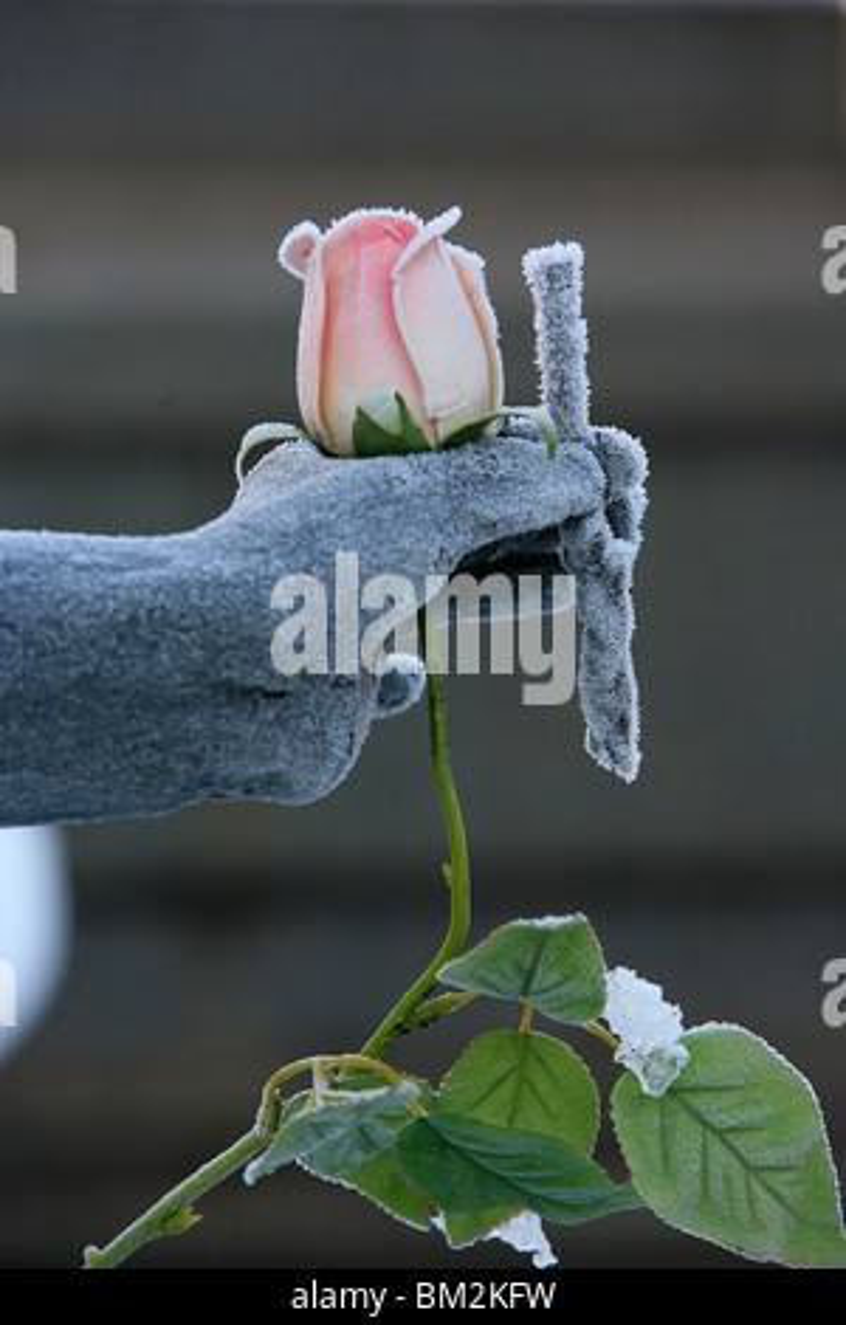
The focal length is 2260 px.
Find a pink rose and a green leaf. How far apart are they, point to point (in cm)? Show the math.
Pink rose: at (390, 325), depth ≈ 49.9 cm
Green leaf: at (506, 1171), depth ≈ 45.9 cm
Gap in the image plane ≈ 17.9 cm
Depth gap = 49.9 − 45.9 = 4.0 cm
Straight-line distance = √(gap in the image plane² + depth gap²) = √(17.9² + 4.0²) = 18.3 cm
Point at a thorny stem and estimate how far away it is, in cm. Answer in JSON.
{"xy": [384, 1033], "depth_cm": 48.7}
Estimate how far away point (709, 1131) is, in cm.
48.6
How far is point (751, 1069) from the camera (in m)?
0.486
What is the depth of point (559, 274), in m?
0.529
